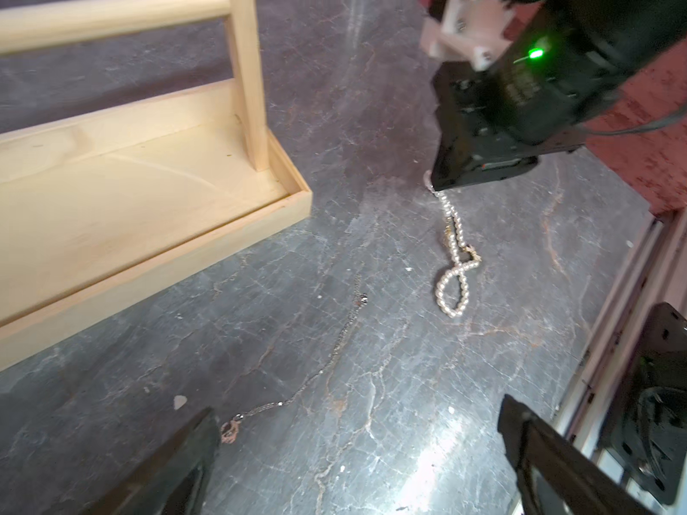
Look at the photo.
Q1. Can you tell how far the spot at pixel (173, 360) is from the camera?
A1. About 0.23 meters from the camera.

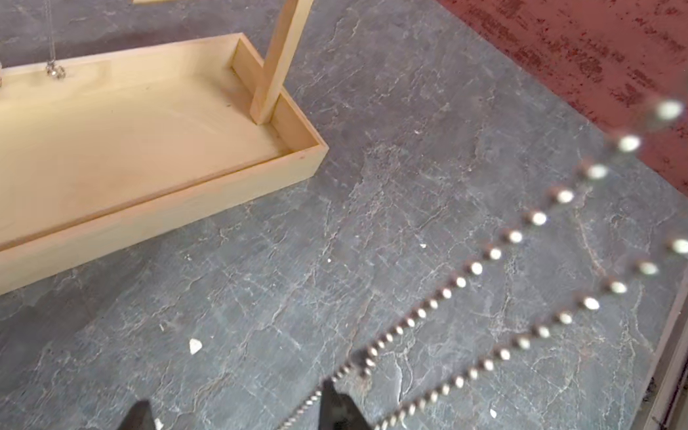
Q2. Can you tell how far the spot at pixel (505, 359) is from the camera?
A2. About 0.39 meters from the camera.

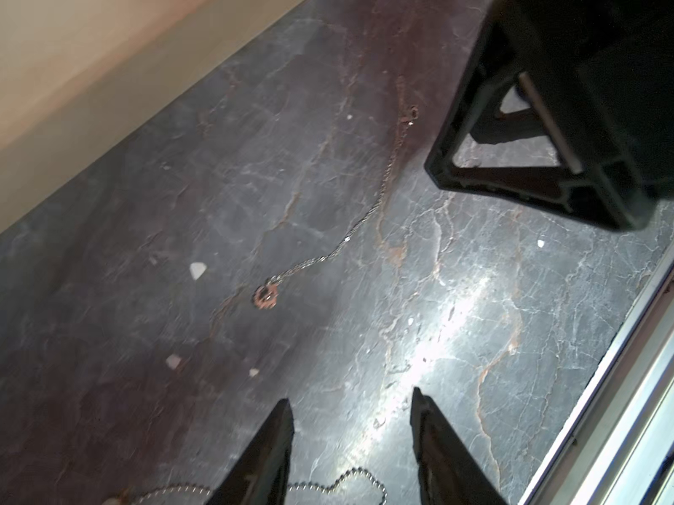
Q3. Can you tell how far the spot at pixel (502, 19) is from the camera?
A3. About 0.06 meters from the camera.

